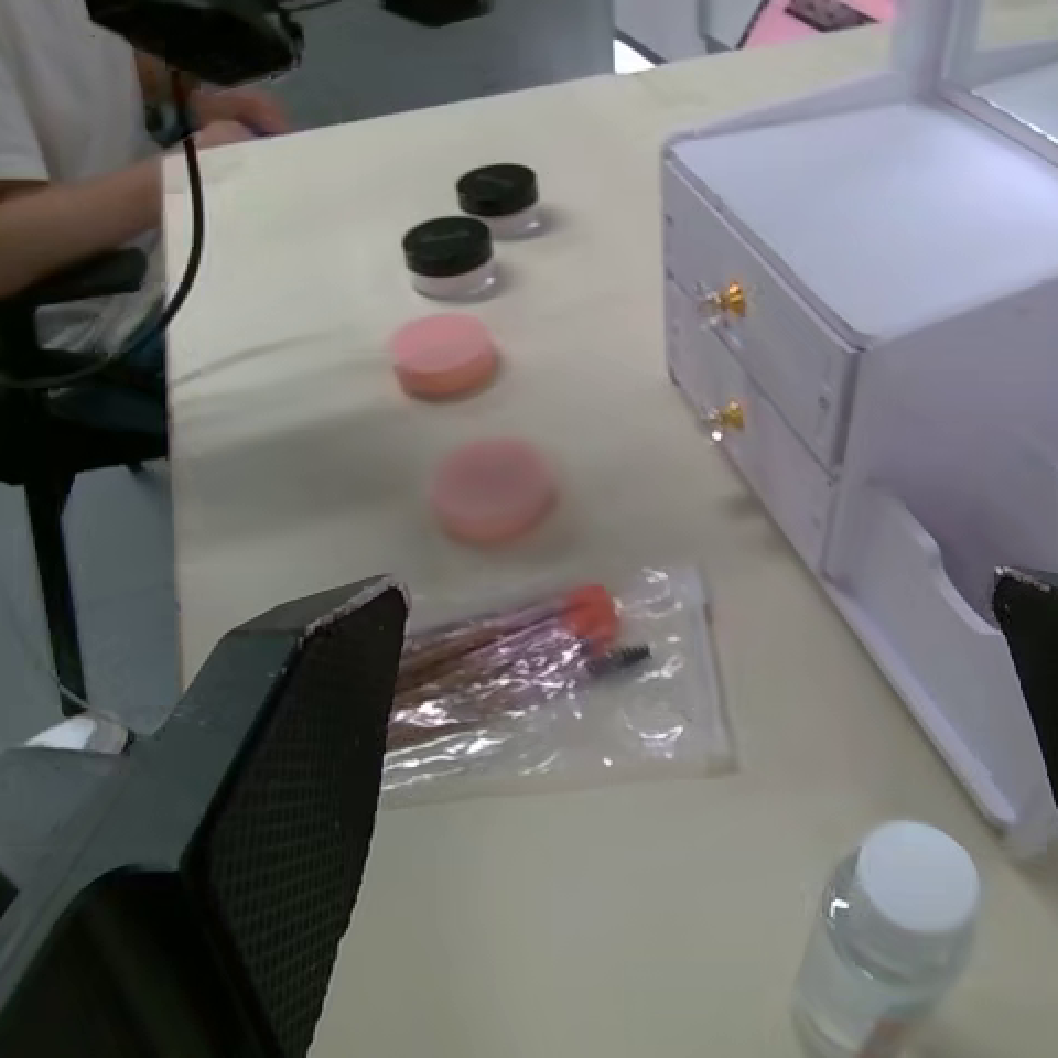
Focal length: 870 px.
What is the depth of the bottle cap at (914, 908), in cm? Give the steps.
True size ≈ 2.9 cm
Opposite edges: (910, 963), (921, 824)
Size in the image = √((921 - 910)² + (963 - 824)²) = 139 px
Depth = focal length × true size / size in the image = 870 × 2.9 / 139 = 18.2 cm
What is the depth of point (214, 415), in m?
0.463
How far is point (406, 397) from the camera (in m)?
0.454
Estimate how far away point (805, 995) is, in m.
0.235
